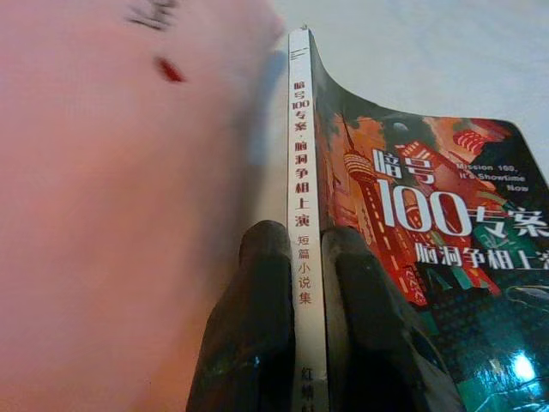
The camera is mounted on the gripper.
camera distance pixel (x=453, y=284) minus pixel (x=302, y=306) = 49 millimeters
the book near (x=411, y=215) distance from lens = 147 millimeters
pixel (x=458, y=196) depth estimate = 153 millimeters
pixel (x=443, y=139) distance from lens = 174 millimeters
distance from pixel (x=443, y=139) to the book near (x=411, y=215) = 53 millimeters
pixel (x=463, y=267) camera depth = 133 millimeters
pixel (x=433, y=311) camera range = 122 millimeters
